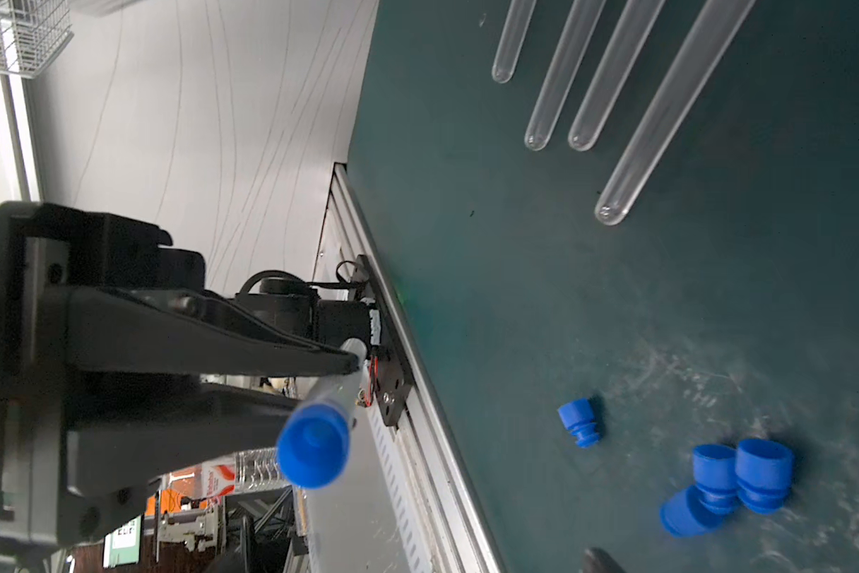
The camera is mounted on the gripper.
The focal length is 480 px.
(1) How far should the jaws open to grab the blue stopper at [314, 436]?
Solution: ~1.5 cm.
